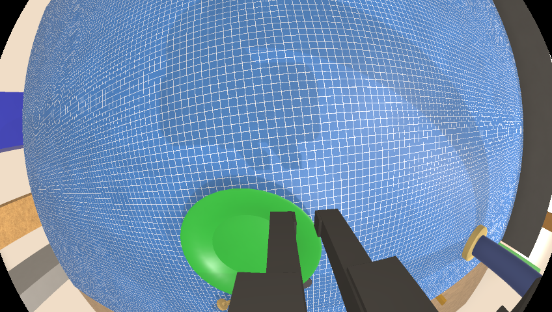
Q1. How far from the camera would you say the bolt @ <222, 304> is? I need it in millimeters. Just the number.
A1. 192

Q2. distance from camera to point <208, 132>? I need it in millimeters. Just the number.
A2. 169

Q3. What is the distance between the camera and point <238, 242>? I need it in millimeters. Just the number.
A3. 183

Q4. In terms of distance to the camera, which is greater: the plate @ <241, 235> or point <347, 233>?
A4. plate @ <241, 235>

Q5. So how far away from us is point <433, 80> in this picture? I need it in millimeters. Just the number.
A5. 160

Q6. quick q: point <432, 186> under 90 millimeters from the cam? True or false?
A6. False.

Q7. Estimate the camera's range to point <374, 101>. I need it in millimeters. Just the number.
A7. 165

